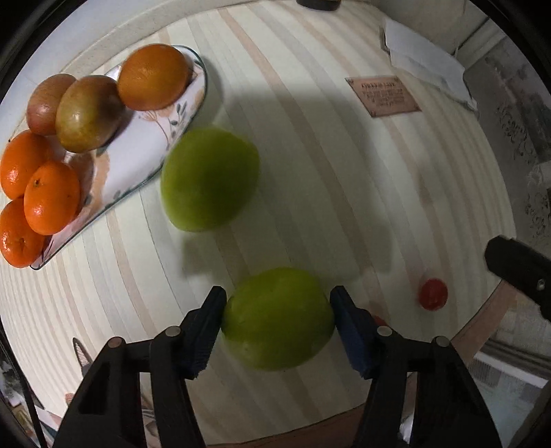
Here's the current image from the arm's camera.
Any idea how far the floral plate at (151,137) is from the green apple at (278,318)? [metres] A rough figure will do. 0.16
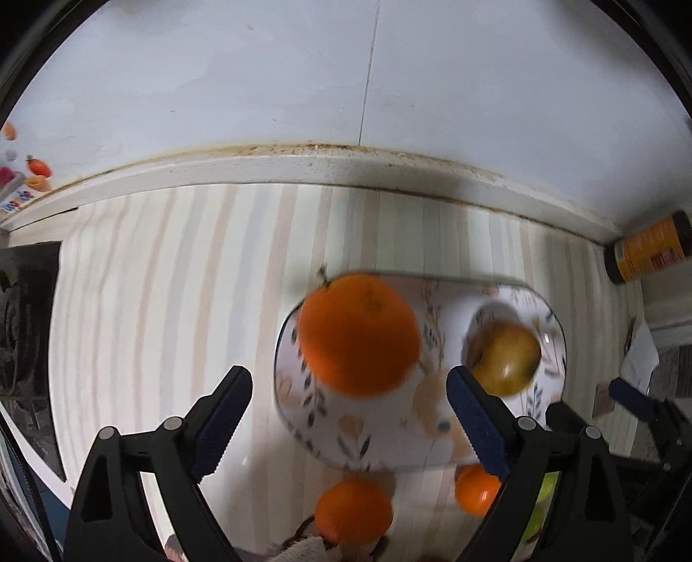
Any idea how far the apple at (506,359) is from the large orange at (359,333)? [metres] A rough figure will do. 0.11
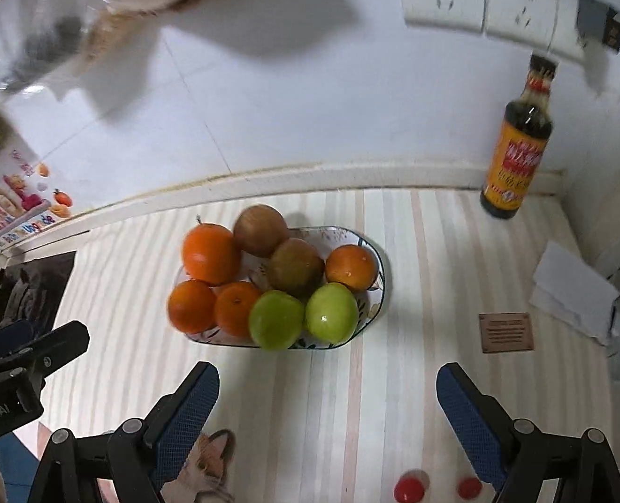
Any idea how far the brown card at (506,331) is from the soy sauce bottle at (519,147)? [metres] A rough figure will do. 0.23
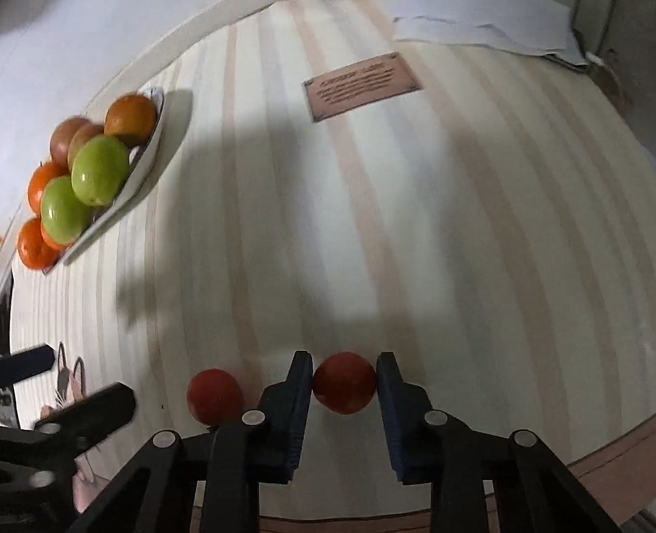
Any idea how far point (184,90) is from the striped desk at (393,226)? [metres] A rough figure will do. 0.28
